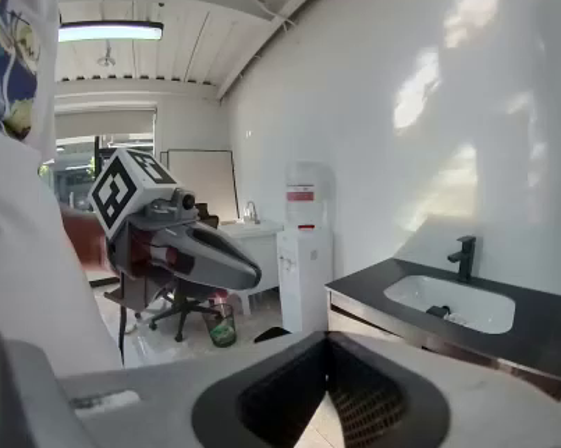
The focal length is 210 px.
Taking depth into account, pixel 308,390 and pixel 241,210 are 3031 mm apart.
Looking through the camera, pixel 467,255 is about 600 mm away.
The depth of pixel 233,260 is 203 mm.
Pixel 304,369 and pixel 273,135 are 2137 mm apart.
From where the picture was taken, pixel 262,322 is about 1806 mm away.
